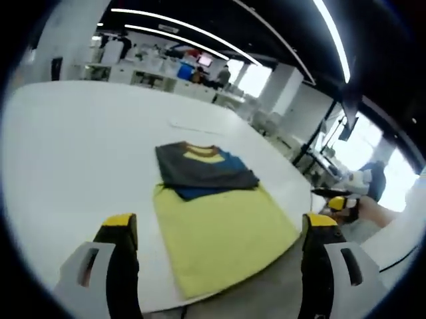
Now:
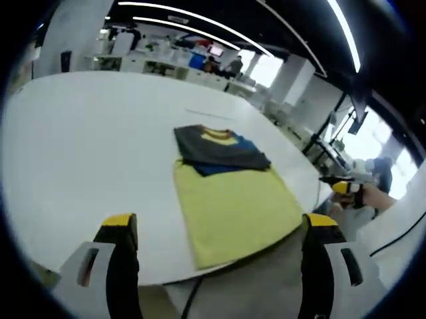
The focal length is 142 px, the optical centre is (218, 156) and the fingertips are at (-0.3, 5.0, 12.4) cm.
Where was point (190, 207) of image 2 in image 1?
[171, 237]
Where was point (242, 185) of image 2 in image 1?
[228, 208]
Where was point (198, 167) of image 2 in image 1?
[180, 190]
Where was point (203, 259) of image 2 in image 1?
[188, 290]
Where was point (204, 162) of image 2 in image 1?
[186, 185]
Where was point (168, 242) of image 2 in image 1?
[150, 273]
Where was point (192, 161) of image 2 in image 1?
[173, 185]
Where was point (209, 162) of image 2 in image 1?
[192, 185]
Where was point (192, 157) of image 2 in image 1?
[173, 181]
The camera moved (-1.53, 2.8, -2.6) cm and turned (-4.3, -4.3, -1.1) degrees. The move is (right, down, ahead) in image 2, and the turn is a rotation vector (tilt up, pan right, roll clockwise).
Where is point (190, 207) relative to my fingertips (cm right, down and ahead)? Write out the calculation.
Same point in image 1: (171, 237)
Lens distortion: too large to triangulate
Depth ~ 25.0 cm
Right of the camera ~ -5.4 cm
Down from the camera ~ 9.7 cm
Offset = (right, down, depth) - fingertips = (-5.4, 9.7, 25.0) - (-0.3, 5.0, 12.4) = (-5.1, 4.7, 12.6) cm
Between the fingers? no
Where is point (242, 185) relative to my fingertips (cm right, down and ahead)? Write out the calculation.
Same point in image 1: (228, 208)
Lens distortion: too large to triangulate
Depth ~ 36.4 cm
Right of the camera ~ 6.3 cm
Down from the camera ~ 7.6 cm
Offset = (right, down, depth) - fingertips = (6.3, 7.6, 36.4) - (-0.3, 5.0, 12.4) = (6.6, 2.6, 24.0) cm
Between the fingers? no
